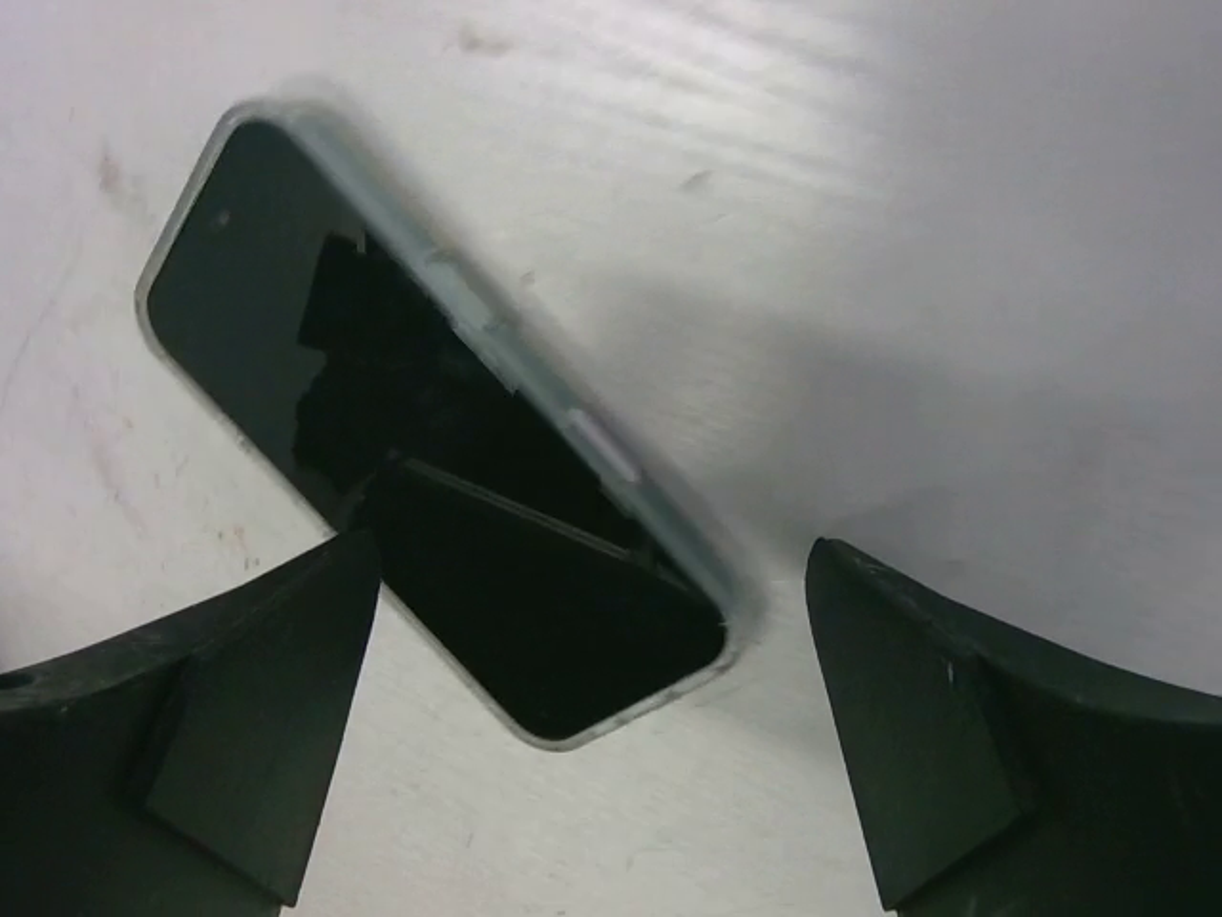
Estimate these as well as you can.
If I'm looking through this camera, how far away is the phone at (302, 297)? Measured from the camera, the phone at (302, 297) is 161 mm away.
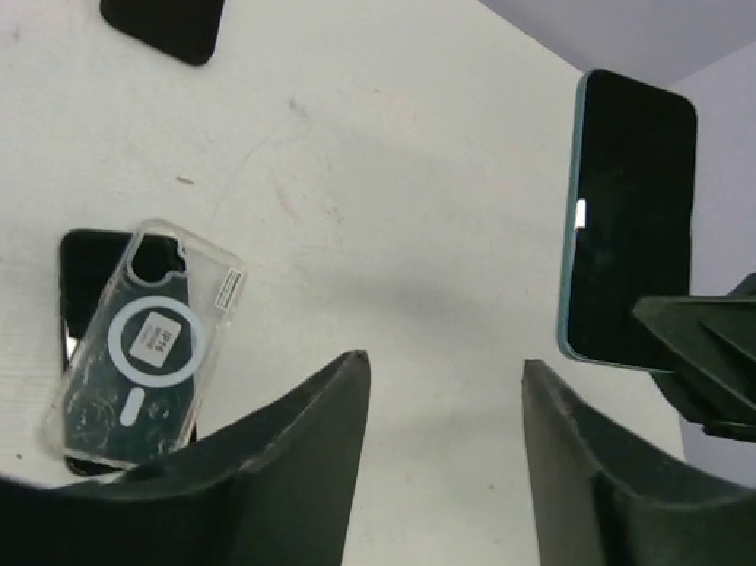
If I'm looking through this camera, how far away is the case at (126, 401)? Measured from the camera, the case at (126, 401) is 339 mm away.
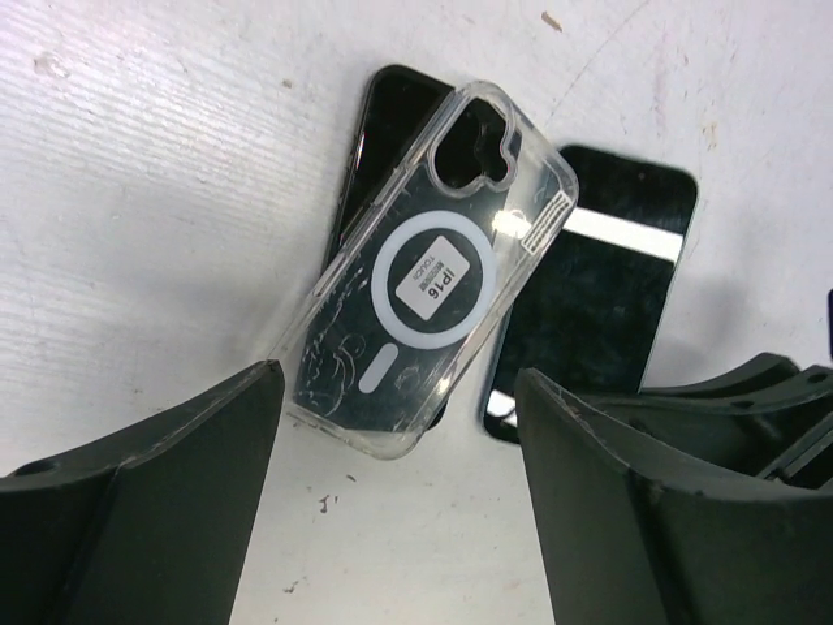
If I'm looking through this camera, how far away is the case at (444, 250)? Measured from the camera, the case at (444, 250) is 207 mm away.
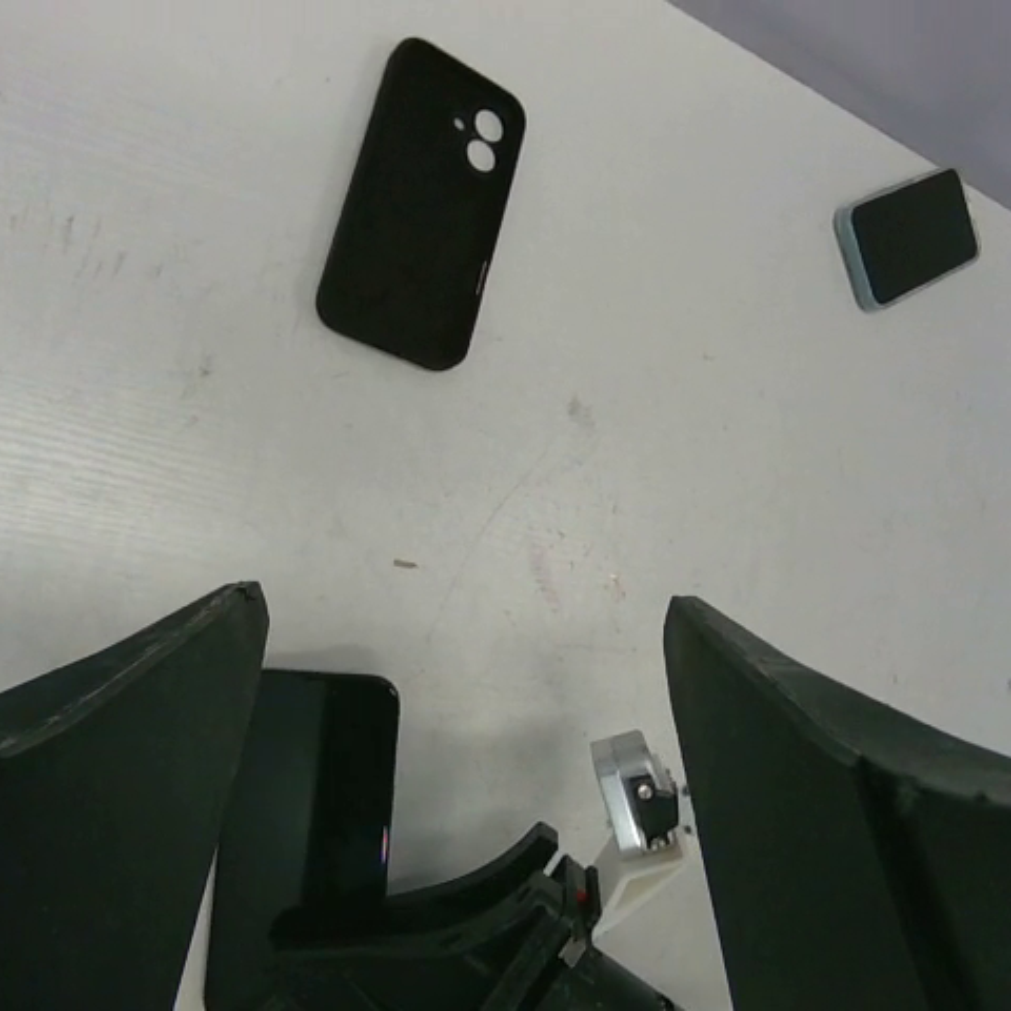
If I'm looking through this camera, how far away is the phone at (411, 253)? Measured from the camera, the phone at (411, 253) is 396 mm away.
